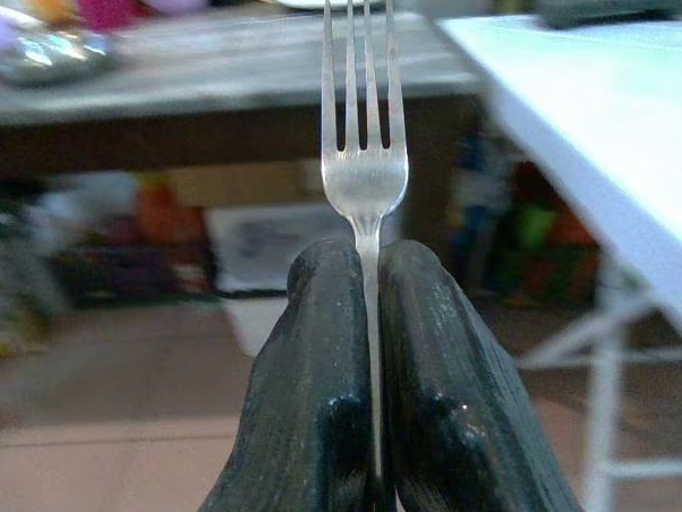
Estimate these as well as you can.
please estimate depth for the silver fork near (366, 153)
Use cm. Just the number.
12.1

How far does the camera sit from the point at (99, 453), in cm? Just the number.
91.9

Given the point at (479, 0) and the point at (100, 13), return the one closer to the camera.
point at (100, 13)

